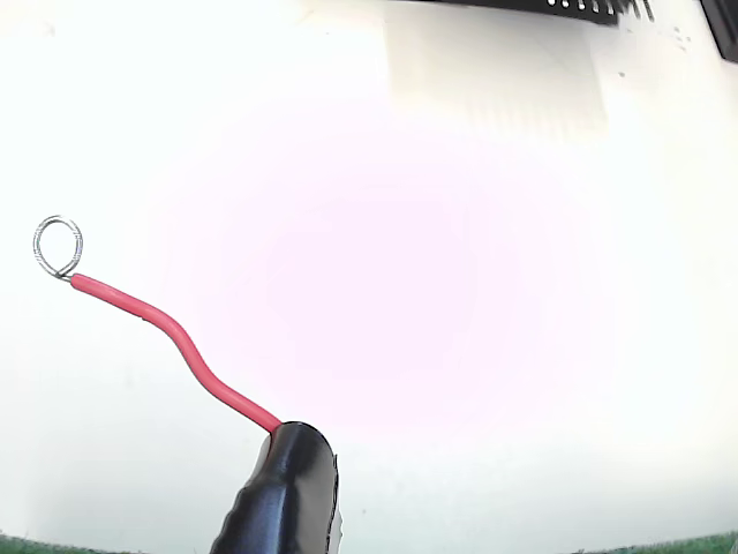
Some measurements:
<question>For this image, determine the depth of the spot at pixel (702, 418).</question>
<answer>Somewhere near 259 millimetres.</answer>
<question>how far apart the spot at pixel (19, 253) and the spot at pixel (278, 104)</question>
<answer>roughly 113 millimetres</answer>
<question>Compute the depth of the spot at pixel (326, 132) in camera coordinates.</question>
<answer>Depth: 289 millimetres.</answer>
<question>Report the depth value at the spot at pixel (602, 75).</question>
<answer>The depth is 323 millimetres.</answer>
